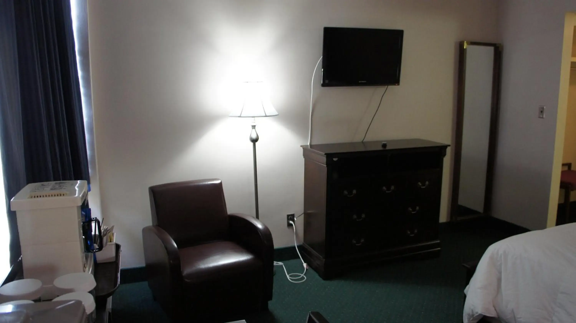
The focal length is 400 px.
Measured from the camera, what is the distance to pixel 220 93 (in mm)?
2971

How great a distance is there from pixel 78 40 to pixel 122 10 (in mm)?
353

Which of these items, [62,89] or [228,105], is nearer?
[62,89]

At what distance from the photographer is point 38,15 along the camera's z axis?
1.92 meters

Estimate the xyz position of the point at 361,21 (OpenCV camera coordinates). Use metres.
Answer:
(0.60, -1.14, 3.29)

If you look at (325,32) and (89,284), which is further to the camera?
(325,32)

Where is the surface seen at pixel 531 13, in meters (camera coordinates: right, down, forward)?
(2.14, -1.31, 3.56)

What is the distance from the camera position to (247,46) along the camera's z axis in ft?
9.83

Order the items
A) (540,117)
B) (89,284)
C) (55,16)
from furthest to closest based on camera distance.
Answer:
(540,117) > (55,16) > (89,284)

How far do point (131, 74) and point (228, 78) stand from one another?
2.19ft

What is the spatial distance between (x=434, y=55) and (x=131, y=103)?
8.48 feet

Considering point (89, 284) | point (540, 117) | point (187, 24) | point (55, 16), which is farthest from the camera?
point (540, 117)

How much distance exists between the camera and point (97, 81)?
2.68 m

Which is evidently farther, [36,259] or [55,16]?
[55,16]

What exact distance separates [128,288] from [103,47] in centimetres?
166

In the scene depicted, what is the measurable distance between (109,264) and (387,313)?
1.68 metres

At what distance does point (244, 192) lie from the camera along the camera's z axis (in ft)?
10.4

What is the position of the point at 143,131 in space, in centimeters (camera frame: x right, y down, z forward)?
(-101, -21, 284)

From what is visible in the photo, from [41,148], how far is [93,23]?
1094mm

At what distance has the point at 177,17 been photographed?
9.20ft

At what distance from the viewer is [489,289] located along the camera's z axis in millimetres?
2008

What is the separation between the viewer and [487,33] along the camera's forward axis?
3.81 meters

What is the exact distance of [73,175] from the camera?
2.31 m
